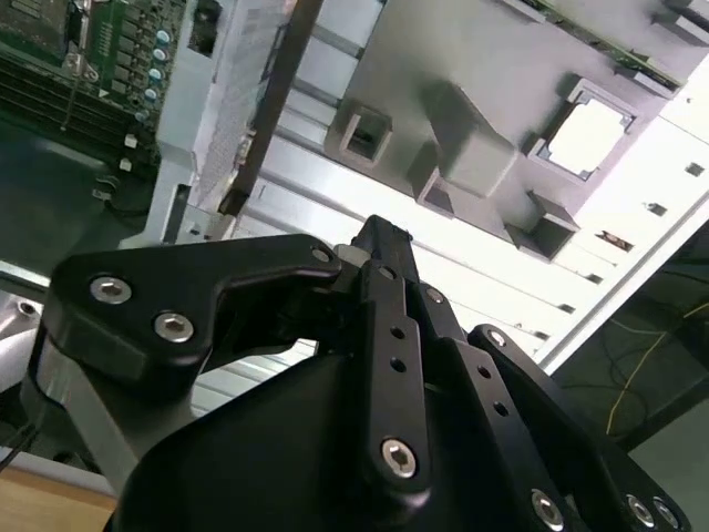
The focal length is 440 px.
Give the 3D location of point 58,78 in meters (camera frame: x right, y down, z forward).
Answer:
(-0.216, -0.136, 0.318)

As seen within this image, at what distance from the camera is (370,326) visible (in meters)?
0.090

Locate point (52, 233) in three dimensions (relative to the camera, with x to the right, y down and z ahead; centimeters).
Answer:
(-18.4, -1.9, 26.6)

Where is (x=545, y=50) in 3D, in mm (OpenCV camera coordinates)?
(136, -151, 307)

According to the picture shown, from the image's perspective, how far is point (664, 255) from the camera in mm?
397

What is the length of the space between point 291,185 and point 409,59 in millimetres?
137

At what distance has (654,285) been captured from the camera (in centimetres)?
136.0

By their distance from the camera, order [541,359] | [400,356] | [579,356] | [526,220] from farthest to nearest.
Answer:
[579,356] > [541,359] > [526,220] > [400,356]

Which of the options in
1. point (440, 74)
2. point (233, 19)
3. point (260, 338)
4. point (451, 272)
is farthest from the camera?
point (451, 272)

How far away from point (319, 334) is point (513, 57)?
28.6 centimetres

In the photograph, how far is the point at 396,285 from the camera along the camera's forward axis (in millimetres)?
116

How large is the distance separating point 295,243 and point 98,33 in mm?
294

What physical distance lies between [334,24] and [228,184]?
0.138 metres

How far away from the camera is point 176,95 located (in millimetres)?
176

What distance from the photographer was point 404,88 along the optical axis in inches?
12.80

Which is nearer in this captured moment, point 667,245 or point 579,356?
point 667,245

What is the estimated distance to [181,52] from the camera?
0.550ft

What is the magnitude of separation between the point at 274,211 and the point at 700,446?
196.2cm

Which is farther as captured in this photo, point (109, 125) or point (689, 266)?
point (689, 266)

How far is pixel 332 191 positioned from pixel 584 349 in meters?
1.491

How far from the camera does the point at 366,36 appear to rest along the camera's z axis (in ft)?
1.023

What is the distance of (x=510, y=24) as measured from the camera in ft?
0.985

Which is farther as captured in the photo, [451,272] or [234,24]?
[451,272]
